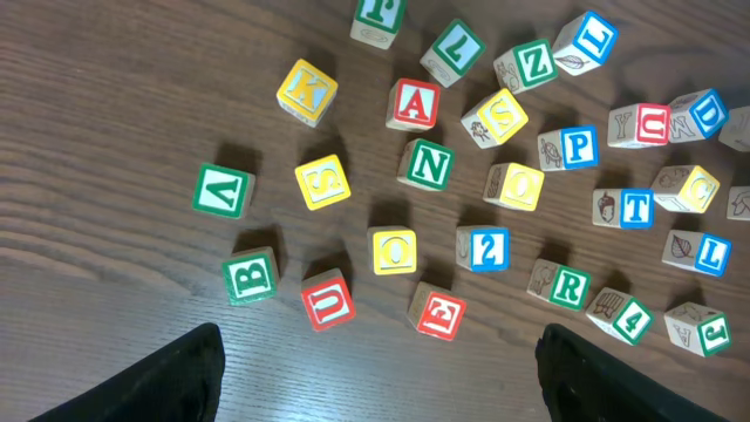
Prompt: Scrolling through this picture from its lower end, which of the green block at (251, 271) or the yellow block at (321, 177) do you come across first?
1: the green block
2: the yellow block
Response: 1: the green block

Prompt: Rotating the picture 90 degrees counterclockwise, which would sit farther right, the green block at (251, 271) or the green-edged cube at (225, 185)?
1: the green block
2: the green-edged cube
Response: 1: the green block

